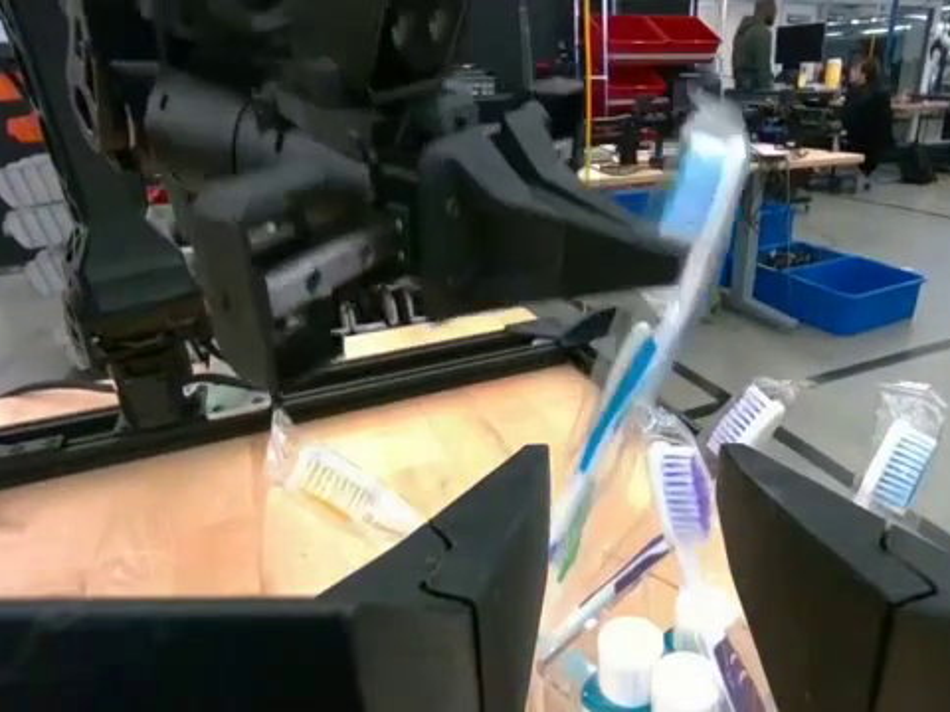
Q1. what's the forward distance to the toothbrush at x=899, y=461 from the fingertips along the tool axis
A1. 3.7 inches

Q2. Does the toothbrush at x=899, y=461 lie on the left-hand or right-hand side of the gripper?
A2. right

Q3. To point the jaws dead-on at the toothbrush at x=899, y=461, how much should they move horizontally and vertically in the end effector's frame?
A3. 4.0 inches right and 2.1 inches down

